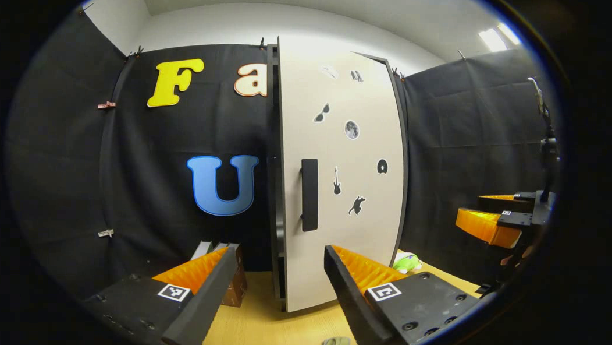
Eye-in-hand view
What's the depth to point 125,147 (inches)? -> 22.6
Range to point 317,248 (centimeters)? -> 38.9
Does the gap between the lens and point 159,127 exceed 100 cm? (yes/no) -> no
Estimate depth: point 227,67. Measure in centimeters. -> 75.7
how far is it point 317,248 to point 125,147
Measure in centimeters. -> 96.3
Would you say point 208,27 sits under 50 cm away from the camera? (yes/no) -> no
